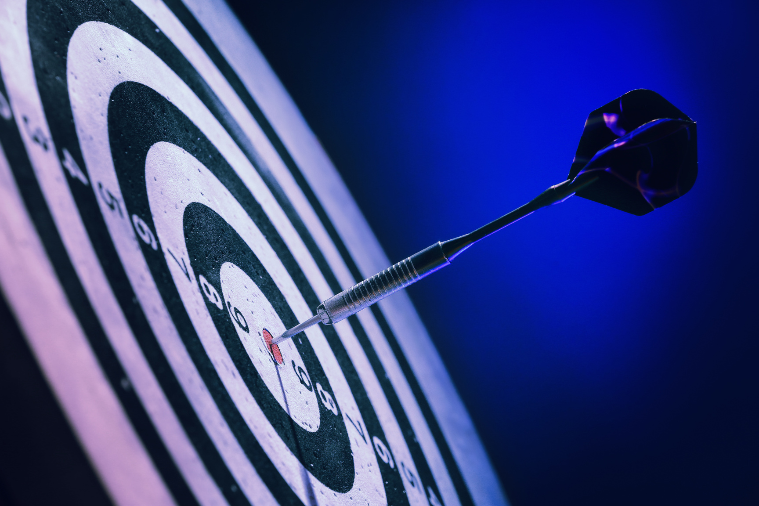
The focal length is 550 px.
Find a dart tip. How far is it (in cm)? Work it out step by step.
Location: (297, 329)
Edge pixels: (272, 343), (319, 317)
Size in the image = √((319 − 272)² + (343 − 317)²) = 54 px
True size ≈ 1.7 cm
Distance = focal length × true size / size in the image = 550 × 1.7 / 54 = 17.3 cm
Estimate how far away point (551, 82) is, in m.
0.224
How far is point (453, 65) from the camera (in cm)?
23.7
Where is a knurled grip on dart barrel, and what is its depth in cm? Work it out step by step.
Location: (382, 284)
Edge pixels: (319, 316), (442, 253)
Size in the image = √((442 − 319)² + (316 − 253)²) = 138 px
True size ≈ 4.0 cm
Distance = focal length × true size / size in the image = 550 × 4.0 / 138 = 15.9 cm
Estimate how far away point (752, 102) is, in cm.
20.3
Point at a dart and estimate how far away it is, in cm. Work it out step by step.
Location: (599, 171)
Edge pixels: (272, 341), (694, 123)
Size in the image = √((694 − 272)² + (341 − 123)²) = 475 px
True size ≈ 13.4 cm
Distance = focal length × true size / size in the image = 550 × 13.4 / 475 = 15.5 cm
